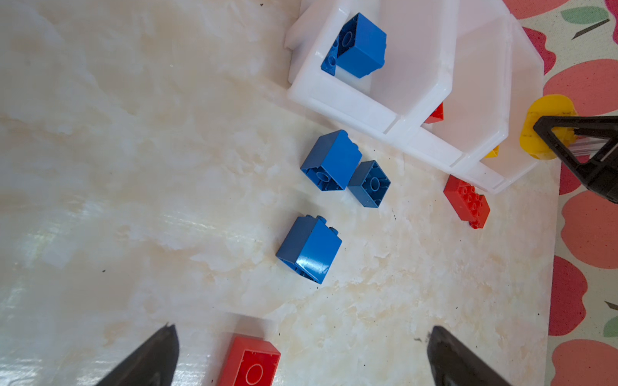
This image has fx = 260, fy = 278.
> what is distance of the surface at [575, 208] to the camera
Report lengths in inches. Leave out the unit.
26
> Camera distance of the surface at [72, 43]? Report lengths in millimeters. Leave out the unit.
145
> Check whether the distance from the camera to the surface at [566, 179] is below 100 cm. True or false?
True
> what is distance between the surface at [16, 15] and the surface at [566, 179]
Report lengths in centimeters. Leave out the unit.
99
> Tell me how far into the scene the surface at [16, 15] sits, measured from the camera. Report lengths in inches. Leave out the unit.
5
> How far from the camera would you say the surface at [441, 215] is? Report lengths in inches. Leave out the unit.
14
